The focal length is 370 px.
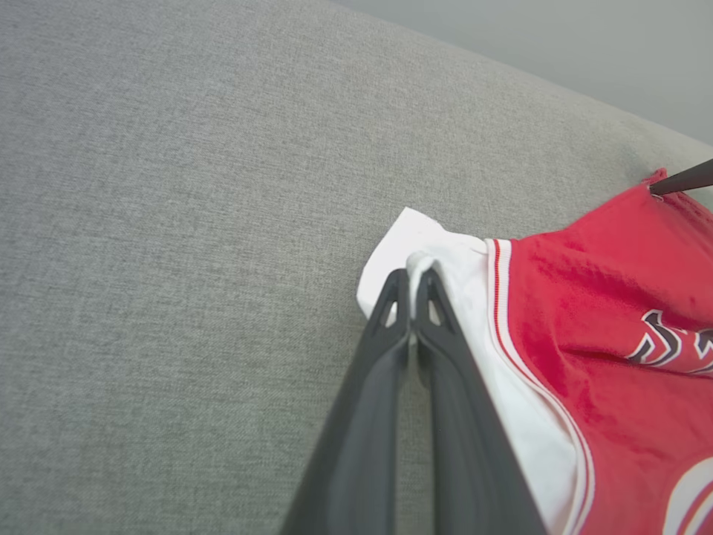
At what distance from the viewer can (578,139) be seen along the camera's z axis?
0.30 m

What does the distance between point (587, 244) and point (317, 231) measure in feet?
0.58

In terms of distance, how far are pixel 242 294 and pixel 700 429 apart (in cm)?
25.6

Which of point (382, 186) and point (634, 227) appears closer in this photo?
point (382, 186)

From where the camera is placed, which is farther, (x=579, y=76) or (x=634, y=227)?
(x=579, y=76)

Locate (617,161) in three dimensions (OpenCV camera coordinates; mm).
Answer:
(236, -96, 297)

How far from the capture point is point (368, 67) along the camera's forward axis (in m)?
0.27

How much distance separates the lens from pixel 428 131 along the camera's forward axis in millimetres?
243

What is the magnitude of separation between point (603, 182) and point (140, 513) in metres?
0.34

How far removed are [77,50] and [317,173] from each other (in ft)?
0.49

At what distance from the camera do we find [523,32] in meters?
0.51

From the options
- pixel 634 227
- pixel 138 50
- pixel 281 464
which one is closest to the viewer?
pixel 281 464

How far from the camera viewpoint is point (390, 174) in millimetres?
214

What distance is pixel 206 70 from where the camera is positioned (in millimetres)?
220

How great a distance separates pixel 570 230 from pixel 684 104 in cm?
59.8

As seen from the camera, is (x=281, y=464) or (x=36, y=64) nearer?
(x=281, y=464)

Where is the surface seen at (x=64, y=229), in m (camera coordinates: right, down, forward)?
(-0.119, -0.016, 0.159)

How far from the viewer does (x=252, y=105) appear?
8.44 inches

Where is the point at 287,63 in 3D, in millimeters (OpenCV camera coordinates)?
(-46, -137, 242)

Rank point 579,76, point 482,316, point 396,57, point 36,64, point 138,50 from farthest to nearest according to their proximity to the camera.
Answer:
point 579,76 → point 396,57 → point 138,50 → point 36,64 → point 482,316

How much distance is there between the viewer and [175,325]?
15.2cm

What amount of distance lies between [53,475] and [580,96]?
49.4 centimetres

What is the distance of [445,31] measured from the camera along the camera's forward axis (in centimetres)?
53.0
